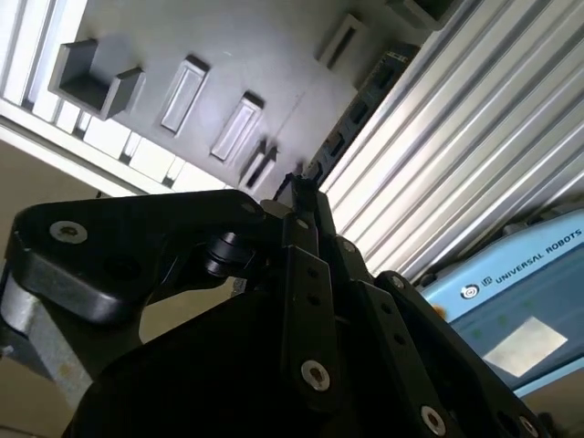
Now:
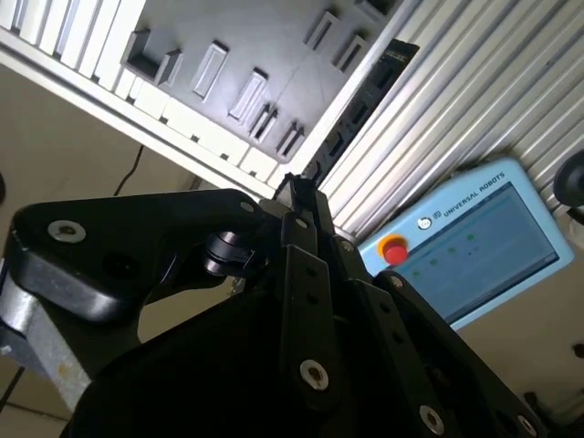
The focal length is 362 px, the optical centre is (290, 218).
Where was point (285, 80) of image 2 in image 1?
[287, 109]
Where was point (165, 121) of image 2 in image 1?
[128, 161]
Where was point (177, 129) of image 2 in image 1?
[144, 171]
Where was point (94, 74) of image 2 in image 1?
[27, 99]
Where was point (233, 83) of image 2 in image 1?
[215, 113]
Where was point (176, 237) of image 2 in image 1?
on the gripper
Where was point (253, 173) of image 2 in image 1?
hidden
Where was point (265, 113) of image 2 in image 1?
[261, 154]
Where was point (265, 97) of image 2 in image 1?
[259, 131]
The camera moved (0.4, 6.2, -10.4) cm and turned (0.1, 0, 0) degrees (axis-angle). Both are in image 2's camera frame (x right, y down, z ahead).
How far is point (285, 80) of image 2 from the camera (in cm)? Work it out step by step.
In image 1: (287, 109)
Lens distortion: small
Without the rotation = (287, 109) rotated by (-0.1, 0, 0) degrees = (287, 110)
Shift in y = 110 - 80 = 30 px
Pixels from centre = 110 - 218 = -108 px
Depth = (focal length * move down - pixels from centre * move ahead) / shift = (362 * 6.2 - (-108) * (-10.4)) / 30 = (2244.4 - 1123.2) / 30 = 1121.2 / 30 = 37.4 cm
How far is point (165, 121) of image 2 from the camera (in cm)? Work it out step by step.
In image 1: (128, 161)
Lens distortion: small
Without the rotation = (128, 161) rotated by (-0.1, 0, 0) degrees = (128, 162)
Shift in y = 162 - 121 = 41 px
Pixels from centre = 162 - 218 = -56 px
Depth = (focal length * move down - pixels from centre * move ahead) / shift = (362 * 6.2 - (-56) * (-10.4)) / 41 = (2244.4 - 582.4) / 41 = 1662 / 41 = 40.5 cm
